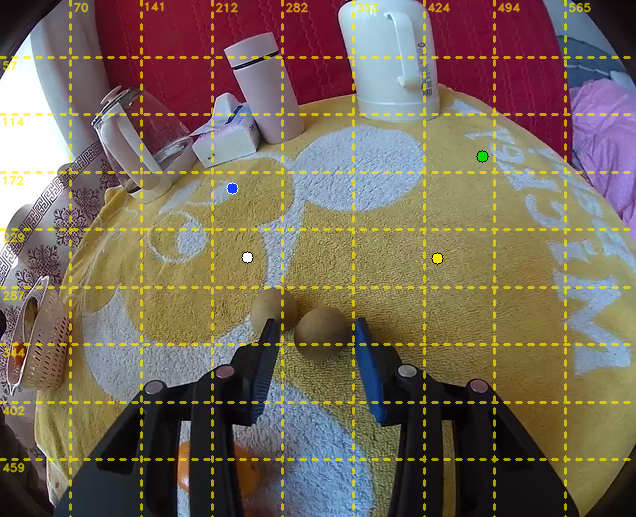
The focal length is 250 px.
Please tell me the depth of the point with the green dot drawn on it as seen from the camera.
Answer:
Approx. 18.8 cm.
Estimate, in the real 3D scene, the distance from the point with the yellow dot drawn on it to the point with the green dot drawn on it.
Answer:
Approx. 14.8 cm.
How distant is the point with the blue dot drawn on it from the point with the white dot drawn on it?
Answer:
Approx. 10.0 cm.
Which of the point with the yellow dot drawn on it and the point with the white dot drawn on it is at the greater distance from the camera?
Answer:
The point with the white dot drawn on it.
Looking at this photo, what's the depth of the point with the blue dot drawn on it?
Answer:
Approx. 23.9 cm.
